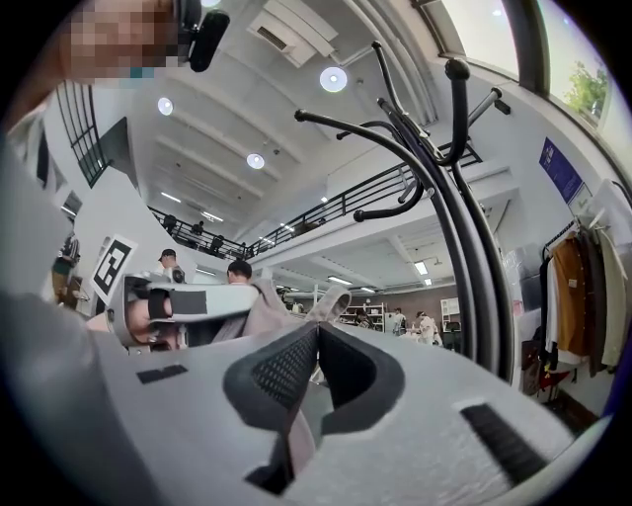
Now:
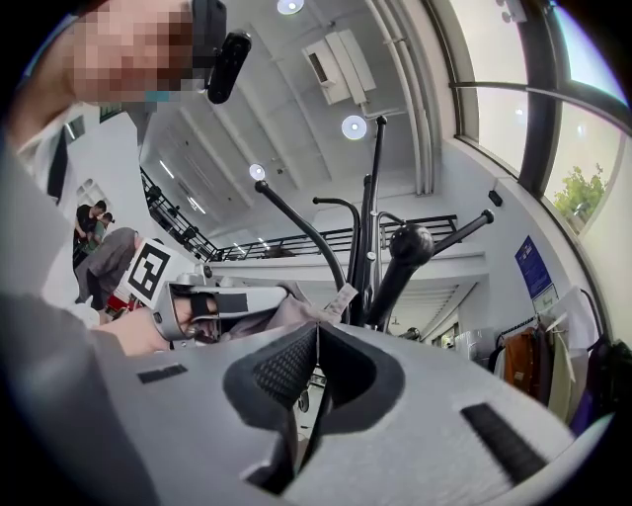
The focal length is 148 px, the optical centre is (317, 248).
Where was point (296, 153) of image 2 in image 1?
[285, 128]
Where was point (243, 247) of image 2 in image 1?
[268, 237]
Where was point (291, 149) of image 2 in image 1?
[279, 126]
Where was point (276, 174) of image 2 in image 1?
[274, 156]
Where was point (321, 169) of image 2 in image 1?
[316, 133]
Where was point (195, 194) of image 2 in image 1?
[206, 207]
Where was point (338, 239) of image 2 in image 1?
[357, 196]
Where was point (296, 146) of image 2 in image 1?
[282, 121]
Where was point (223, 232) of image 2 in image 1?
[246, 231]
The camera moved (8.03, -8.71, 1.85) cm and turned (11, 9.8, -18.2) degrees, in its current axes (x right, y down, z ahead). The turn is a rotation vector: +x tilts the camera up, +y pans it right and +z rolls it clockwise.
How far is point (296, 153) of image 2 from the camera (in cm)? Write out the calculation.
Same point in image 1: (285, 128)
Lens distortion: too large to triangulate
Depth by eye ≈ 428.3 cm
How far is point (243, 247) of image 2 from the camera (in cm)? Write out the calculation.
Same point in image 1: (268, 237)
Lens distortion: small
Without the rotation = (268, 237) rotated by (-11, -9.8, 18.2) degrees = (241, 245)
Parallax in x = 241 - 243 = -2 px, too small to triangulate
Depth by eye ≈ 483.2 cm
